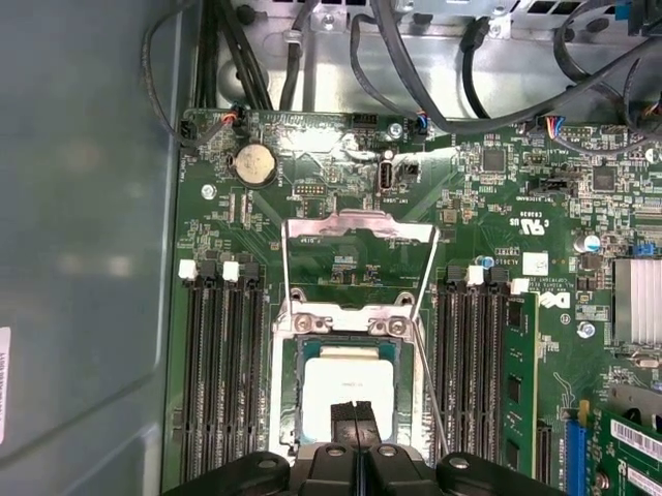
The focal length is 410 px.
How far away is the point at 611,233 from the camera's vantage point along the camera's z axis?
210 millimetres

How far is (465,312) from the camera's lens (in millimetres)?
204

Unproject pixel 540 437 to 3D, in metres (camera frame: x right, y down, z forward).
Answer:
(0.102, 0.089, 0.195)

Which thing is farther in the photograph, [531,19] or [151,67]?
[531,19]

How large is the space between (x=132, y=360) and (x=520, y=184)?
0.667 ft

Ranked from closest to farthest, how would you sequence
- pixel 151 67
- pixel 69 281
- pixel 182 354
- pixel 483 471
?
pixel 483 471, pixel 69 281, pixel 151 67, pixel 182 354

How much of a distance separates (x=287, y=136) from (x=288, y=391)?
0.129m

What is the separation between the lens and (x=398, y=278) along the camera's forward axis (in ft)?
0.683

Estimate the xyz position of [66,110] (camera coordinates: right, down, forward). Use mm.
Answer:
(-79, -43, 123)

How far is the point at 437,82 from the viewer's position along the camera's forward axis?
0.749 ft

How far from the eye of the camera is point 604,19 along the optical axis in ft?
0.734

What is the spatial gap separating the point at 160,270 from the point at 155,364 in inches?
1.78

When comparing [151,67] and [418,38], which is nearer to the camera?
[151,67]

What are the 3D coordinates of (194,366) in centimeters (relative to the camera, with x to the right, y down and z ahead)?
(-6.6, 5.6, 20.0)

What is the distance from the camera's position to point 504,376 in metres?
0.199

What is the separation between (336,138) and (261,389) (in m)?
0.132

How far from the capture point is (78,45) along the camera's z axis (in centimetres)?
12.7

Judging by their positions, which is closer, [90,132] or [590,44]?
[90,132]

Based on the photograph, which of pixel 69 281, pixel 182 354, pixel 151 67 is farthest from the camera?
pixel 182 354

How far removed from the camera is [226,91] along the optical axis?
22.9 centimetres

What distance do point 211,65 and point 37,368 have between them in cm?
17.9

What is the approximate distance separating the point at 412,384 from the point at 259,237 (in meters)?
0.107

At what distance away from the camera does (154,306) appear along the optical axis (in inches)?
7.62
